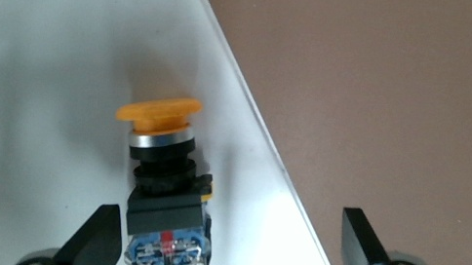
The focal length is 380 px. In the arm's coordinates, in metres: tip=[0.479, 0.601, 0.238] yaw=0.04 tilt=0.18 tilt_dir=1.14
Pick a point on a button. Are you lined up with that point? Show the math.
Button: at (165, 195)
Where the gripper would land: (233, 197)
Error right in the picture ≈ -0.032 m
Error up in the picture ≈ 0.007 m
Picture right, in the arm's axes = (cos(yaw), sin(yaw)) = (cos(0.04), sin(0.04)) = (0.999, 0.040)
Picture up, in the arm's axes = (-sin(yaw), cos(yaw)) = (-0.040, 0.999)
Move = error right × picture right + error up × picture up = -0.032 × (0.999, 0.040) + 0.007 × (-0.040, 0.999) = (-0.032, 0.006) m
New position = tip + move = (0.479, 0.601) + (-0.032, 0.006) = (0.447, 0.607) m
Length of the move = √((-0.032)² + 0.006²) = 0.033 m
Lined up (within 0.02 m)? 0.033 ≥ 0.02, so no
